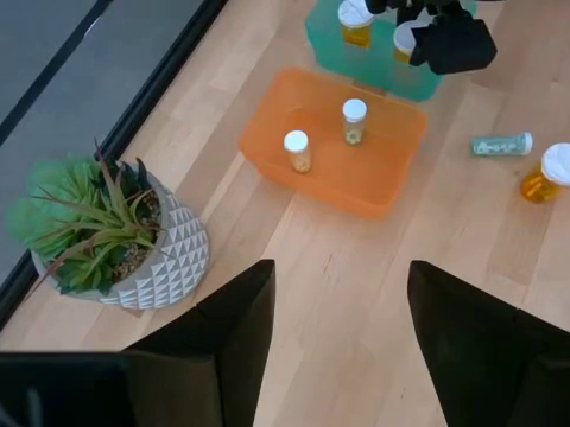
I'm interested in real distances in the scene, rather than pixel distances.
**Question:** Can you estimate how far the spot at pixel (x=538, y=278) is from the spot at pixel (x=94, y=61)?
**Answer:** 191.6 cm.

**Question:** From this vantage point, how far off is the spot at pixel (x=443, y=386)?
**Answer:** 8.1 cm.

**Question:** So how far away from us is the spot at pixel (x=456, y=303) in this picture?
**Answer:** 7.5 cm.

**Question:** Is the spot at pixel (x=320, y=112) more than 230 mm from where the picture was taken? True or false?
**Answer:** True.

